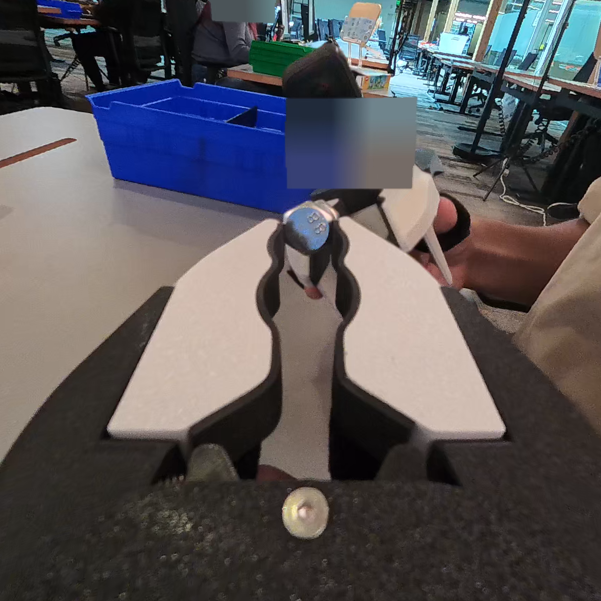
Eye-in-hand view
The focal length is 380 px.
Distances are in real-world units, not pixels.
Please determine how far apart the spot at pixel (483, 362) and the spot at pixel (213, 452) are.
53 mm
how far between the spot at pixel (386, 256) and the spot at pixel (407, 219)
53 mm
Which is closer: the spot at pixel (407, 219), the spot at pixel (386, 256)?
the spot at pixel (386, 256)
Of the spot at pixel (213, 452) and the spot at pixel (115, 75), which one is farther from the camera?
the spot at pixel (115, 75)
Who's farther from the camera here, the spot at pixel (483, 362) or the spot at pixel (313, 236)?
the spot at pixel (313, 236)
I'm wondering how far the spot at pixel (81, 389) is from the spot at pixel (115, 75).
4330 mm
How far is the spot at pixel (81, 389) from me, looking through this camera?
73 mm
